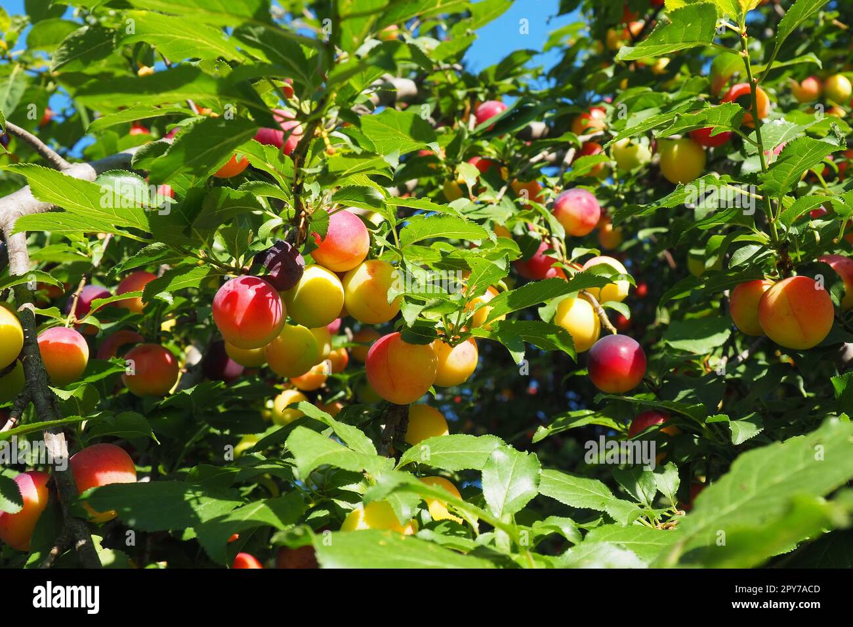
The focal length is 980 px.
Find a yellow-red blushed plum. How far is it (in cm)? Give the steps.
Pixel: (102, 471)
Opposite edges: (91, 521), (107, 444)
Size in pixels = √((107 − 91)² + (521 − 444)²) = 79 px
Actual size ≈ 3.7 cm
Distance = focal length × actual size ÷ size in pixels = 980 × 3.7 ÷ 79 = 45.9 cm
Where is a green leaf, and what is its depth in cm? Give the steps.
Pixel: (389, 552)
Opposite edges: (314, 547), (491, 564)
Size in pixels = √((491 − 314)² + (564 − 547)²) = 178 px
Actual size ≈ 5.6 cm
Distance = focal length × actual size ÷ size in pixels = 980 × 5.6 ÷ 178 = 30.8 cm
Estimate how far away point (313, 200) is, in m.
0.436
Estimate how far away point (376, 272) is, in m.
0.490
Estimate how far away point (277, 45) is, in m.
0.359
